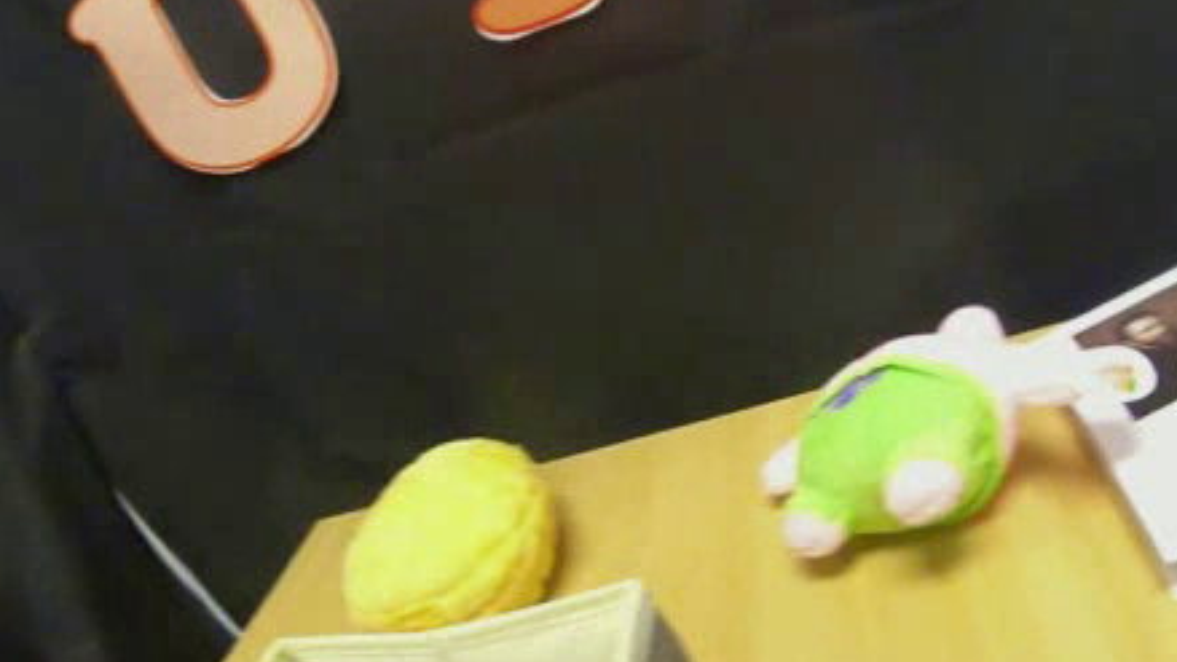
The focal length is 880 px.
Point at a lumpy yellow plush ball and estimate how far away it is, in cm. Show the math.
Pixel: (459, 534)
Endpoints: (343, 560), (551, 508)
Span in pixels = √((551 - 343)² + (560 - 508)²) = 214 px
Real span ≈ 14.5 cm
Depth = focal length × real span / span in pixels = 880 × 14.5 / 214 = 59.6 cm
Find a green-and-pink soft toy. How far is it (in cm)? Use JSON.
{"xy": [888, 467], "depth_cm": 42.1}
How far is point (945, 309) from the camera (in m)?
0.722
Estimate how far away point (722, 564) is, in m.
0.547
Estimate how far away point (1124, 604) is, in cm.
38.1
